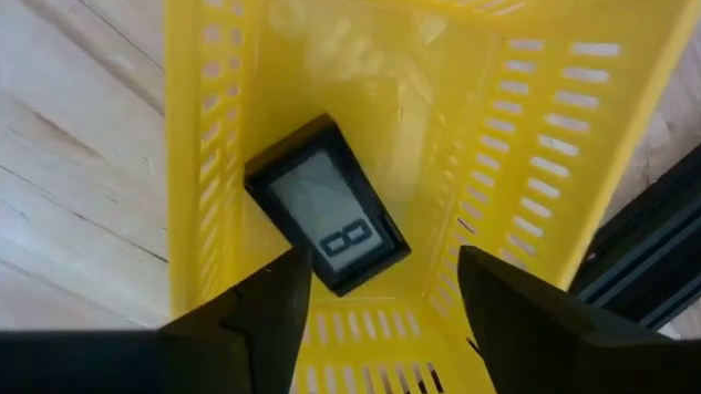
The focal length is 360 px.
How far is the yellow basket at (528, 164) from where the picture was taken? Answer in centimetres.

Approximately 12.3 cm.

Depth estimate for pixel (385, 52), please. Answer in centimetres.

12.7 cm from the camera.

Does pixel (254, 375) appear deeper in the image than pixel (51, 51)?

No.

Identify whichever of pixel (689, 60) and pixel (43, 24) lies farther from the camera.

It would be pixel (689, 60).

